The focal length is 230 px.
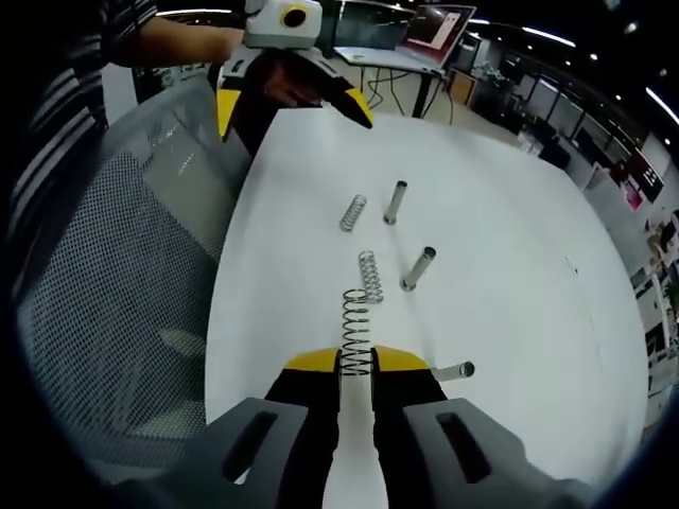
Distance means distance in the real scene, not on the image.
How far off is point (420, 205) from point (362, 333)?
196 millimetres

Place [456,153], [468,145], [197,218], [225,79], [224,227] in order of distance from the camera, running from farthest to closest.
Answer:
[468,145], [456,153], [224,227], [197,218], [225,79]

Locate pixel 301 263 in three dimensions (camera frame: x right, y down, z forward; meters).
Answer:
(-0.046, 0.011, 0.224)

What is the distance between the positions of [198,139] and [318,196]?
18.8cm

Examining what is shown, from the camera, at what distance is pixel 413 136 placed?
440 millimetres

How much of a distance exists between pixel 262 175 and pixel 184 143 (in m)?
0.130

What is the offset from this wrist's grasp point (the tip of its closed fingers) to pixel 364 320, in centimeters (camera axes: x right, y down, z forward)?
(1.1, 0.0, 7.0)

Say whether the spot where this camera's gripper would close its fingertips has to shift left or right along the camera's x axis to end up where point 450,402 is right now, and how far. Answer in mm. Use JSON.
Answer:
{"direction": "right", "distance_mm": 28}

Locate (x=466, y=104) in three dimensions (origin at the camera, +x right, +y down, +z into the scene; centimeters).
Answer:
(239.2, -299.3, 335.7)

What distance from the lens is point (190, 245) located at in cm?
20.7

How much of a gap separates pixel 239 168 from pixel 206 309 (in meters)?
0.217

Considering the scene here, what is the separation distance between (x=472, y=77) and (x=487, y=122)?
978 millimetres

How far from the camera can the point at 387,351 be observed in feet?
0.335

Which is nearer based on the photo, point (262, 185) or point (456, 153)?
point (262, 185)

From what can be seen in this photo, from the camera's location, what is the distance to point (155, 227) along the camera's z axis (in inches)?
6.41

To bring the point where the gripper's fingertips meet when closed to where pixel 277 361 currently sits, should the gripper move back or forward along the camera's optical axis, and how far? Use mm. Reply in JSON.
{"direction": "forward", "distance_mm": 40}

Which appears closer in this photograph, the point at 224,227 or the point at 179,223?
the point at 179,223

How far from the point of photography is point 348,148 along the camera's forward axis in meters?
0.366

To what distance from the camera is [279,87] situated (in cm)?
21.4

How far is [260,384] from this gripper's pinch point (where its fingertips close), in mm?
93

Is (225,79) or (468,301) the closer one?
(225,79)

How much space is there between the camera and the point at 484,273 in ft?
0.797

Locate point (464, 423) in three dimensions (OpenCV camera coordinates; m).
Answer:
(0.032, 0.048, 0.042)

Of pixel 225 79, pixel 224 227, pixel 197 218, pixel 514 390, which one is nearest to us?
pixel 225 79

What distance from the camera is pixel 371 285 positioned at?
0.215m

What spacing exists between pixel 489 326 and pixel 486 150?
1.664 feet

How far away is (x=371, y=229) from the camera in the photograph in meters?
0.261
